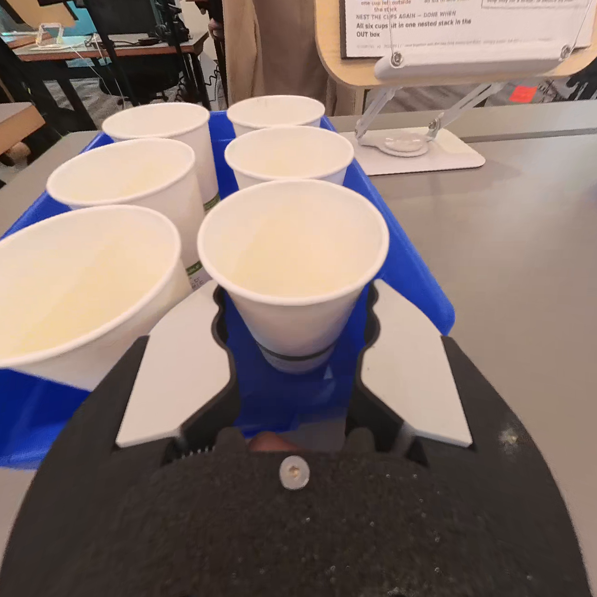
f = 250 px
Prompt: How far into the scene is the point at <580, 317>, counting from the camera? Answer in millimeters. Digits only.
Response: 216

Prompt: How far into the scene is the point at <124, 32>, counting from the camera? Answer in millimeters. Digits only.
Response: 2136

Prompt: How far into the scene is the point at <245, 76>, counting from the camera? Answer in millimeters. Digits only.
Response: 1021

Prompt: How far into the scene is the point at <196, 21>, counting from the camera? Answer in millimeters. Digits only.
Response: 2239

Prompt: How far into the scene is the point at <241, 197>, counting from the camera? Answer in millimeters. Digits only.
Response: 128

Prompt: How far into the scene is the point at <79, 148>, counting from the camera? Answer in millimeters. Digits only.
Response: 463

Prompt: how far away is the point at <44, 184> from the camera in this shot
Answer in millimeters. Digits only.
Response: 383

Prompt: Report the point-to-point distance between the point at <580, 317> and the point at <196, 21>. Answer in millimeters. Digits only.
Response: 3407

